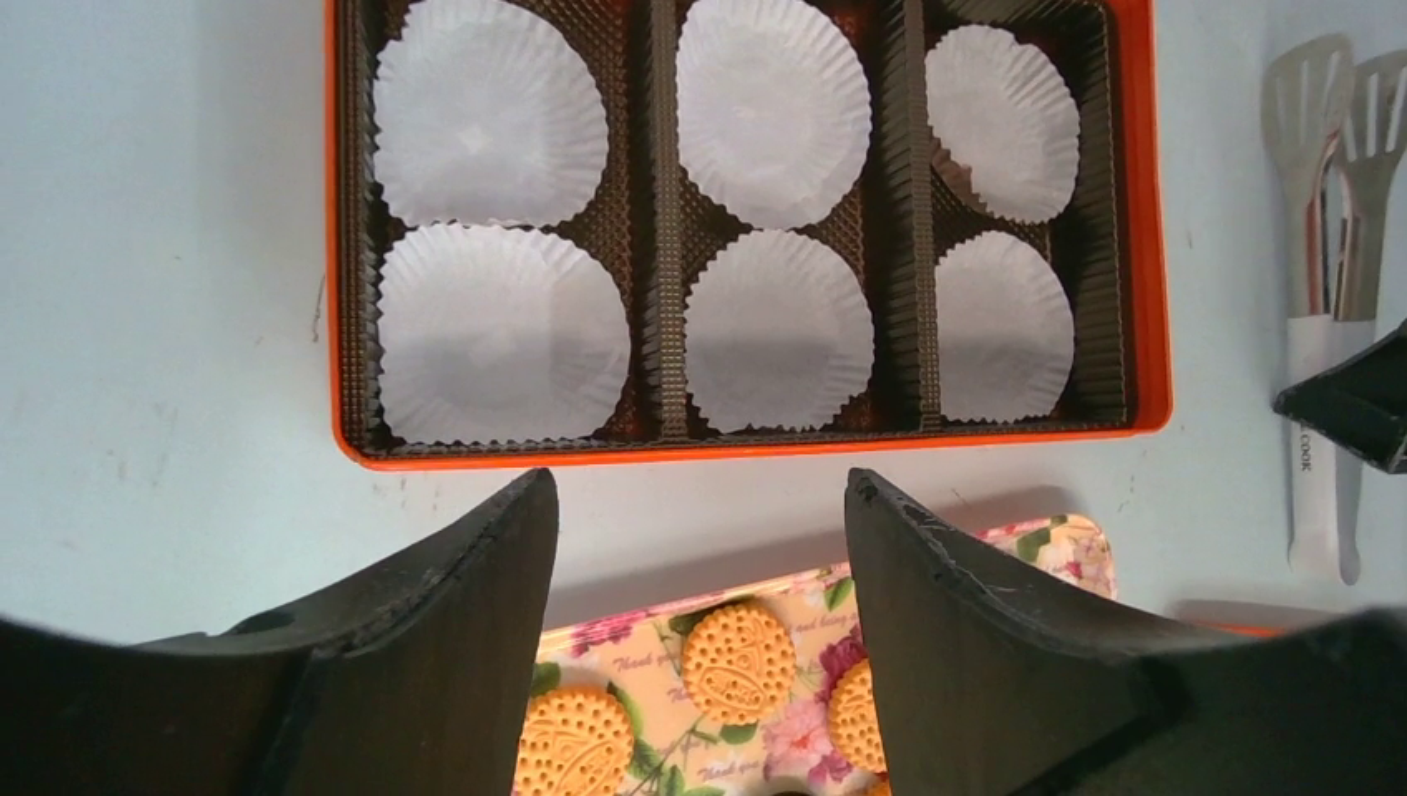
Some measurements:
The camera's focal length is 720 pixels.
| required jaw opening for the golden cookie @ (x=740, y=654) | 4.7 centimeters |
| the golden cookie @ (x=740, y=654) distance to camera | 28.8 centimeters |
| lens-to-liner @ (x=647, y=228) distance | 26.1 centimeters |
